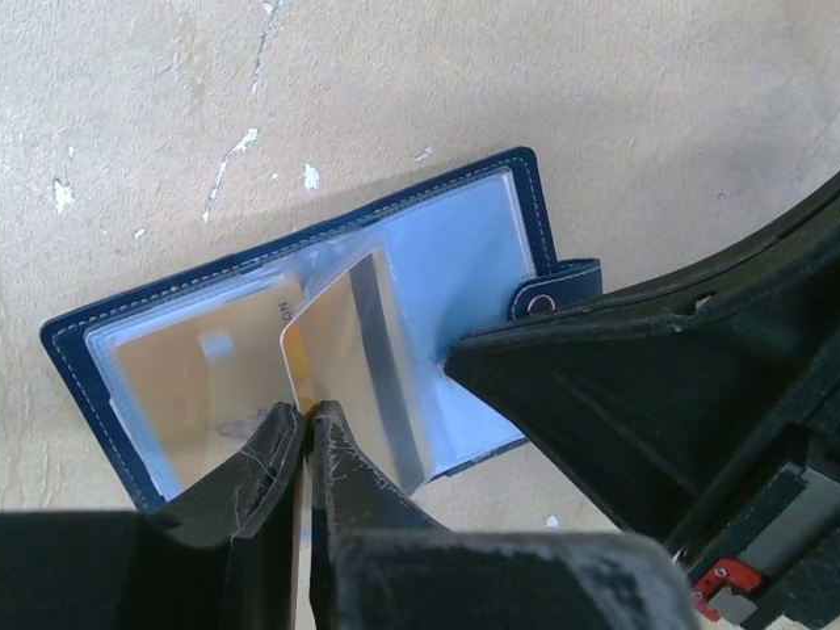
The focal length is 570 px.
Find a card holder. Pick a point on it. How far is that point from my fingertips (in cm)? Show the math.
Where the fingertips would meet: at (309, 416), depth ≈ 14.8 cm
Card holder: at (166, 353), depth ≈ 17.5 cm
Forward = object depth - fingertip depth = 17.5 - 14.8 = 2.7 cm
Right of the fingertips ≈ -4.6 cm
Down from the fingertips ≈ -1.5 cm
Straight-line distance = √(forward² + right² + down²) = √(2.7² + (-4.6)² + (-1.5)²) = 5.5 cm
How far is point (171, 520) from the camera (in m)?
0.071
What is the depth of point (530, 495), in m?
0.220
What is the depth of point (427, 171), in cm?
17.9
